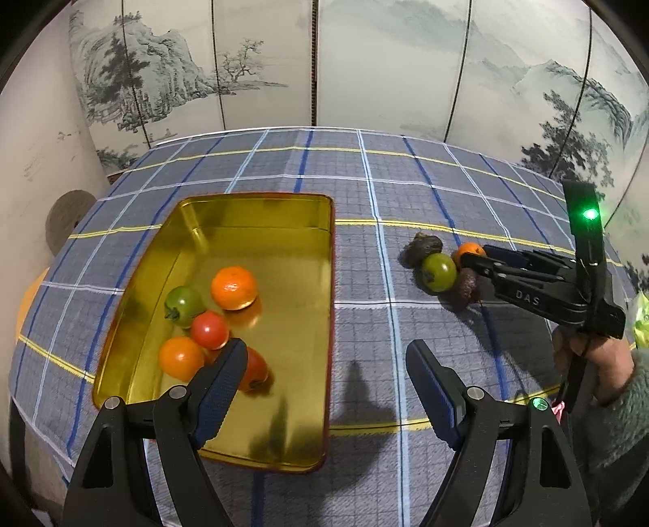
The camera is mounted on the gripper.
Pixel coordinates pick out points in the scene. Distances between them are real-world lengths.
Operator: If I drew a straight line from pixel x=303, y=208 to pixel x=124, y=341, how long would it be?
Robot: 219 mm
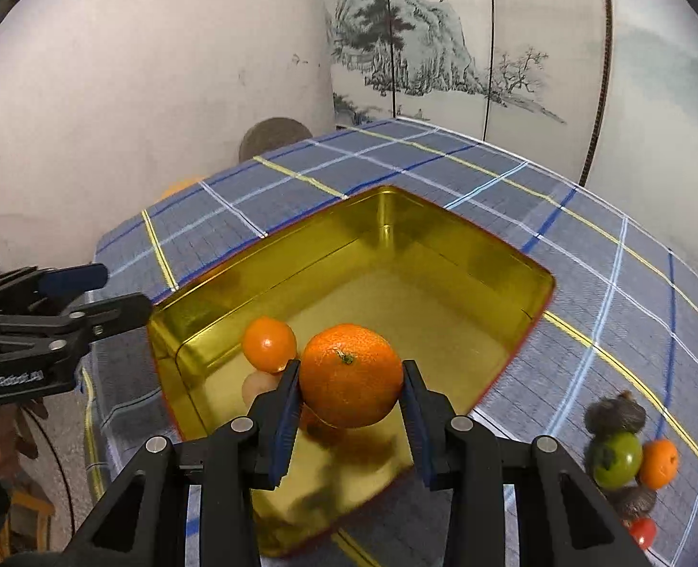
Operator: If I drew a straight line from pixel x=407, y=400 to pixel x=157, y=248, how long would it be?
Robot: 348 mm
